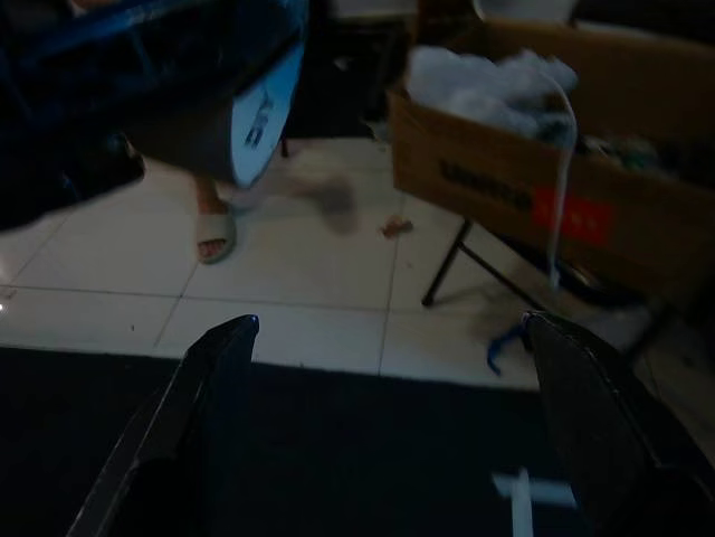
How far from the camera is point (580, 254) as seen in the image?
617mm

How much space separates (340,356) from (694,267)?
63.8 centimetres

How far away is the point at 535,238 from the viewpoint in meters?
0.66

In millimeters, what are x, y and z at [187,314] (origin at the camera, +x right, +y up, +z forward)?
(-410, -126, 1091)

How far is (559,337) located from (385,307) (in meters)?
0.95

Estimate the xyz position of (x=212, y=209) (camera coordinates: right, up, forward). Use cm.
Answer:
(-40.0, 14.6, 125.4)

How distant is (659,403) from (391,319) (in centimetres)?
94.9

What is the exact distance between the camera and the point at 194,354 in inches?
3.23

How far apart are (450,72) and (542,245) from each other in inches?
11.07

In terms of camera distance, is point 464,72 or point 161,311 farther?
point 161,311

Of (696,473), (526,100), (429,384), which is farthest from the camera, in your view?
(429,384)

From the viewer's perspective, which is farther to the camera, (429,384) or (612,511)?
(429,384)

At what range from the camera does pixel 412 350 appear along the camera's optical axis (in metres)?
0.95

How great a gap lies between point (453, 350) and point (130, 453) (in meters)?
0.92

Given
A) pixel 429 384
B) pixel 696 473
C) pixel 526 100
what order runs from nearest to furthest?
pixel 696 473 < pixel 526 100 < pixel 429 384

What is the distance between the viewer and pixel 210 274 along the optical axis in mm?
1177

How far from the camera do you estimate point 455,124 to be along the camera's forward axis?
61.3 centimetres

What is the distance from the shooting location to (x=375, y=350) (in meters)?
0.96

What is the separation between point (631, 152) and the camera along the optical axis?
0.70 m

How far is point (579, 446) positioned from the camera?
0.282 feet

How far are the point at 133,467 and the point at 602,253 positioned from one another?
2.094 feet

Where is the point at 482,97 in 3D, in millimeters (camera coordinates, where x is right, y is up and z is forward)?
(172, 227, 624)

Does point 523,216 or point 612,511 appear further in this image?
point 523,216
